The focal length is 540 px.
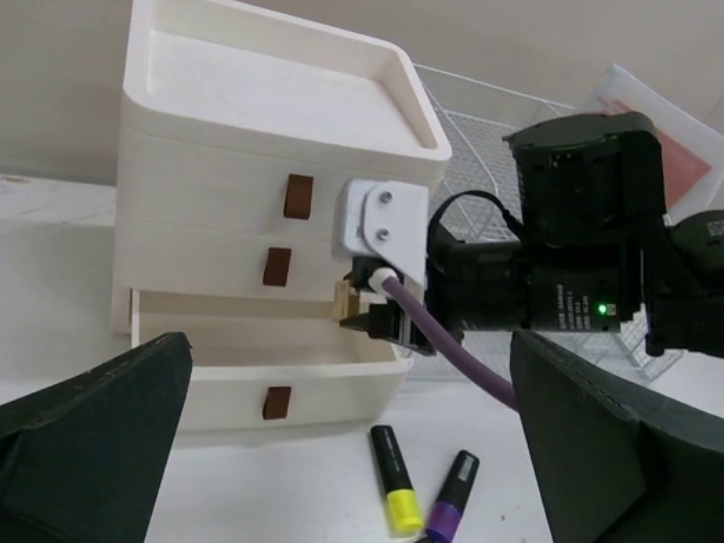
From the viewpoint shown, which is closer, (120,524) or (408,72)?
(120,524)

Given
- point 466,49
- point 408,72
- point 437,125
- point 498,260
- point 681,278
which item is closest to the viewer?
point 681,278

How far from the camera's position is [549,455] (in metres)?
0.118

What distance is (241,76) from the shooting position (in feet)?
1.602

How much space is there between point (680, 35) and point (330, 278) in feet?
2.190

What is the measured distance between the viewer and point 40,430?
0.083 meters

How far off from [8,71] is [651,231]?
679mm

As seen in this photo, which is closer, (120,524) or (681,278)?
(120,524)

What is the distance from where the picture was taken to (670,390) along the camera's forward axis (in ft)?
2.490

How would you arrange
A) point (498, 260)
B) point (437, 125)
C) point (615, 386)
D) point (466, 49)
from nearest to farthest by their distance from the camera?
point (615, 386) < point (498, 260) < point (437, 125) < point (466, 49)

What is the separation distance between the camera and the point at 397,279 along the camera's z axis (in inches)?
10.65

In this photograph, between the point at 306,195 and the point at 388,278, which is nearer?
the point at 388,278

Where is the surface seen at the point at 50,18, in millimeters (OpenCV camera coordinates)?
(-338, -274, 590)

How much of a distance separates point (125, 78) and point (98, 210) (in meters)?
0.312

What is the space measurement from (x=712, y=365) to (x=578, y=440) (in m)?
0.910

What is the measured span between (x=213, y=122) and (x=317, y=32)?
205 mm

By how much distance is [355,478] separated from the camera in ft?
1.630

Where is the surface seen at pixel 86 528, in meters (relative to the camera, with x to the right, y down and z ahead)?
(-0.050, 0.046, 0.096)

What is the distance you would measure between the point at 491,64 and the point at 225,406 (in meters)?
0.580

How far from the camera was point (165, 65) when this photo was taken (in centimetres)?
45.6

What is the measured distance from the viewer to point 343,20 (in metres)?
0.667

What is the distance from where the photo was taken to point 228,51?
1.715 ft

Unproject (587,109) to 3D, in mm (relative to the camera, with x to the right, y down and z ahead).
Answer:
(315, -225, 750)
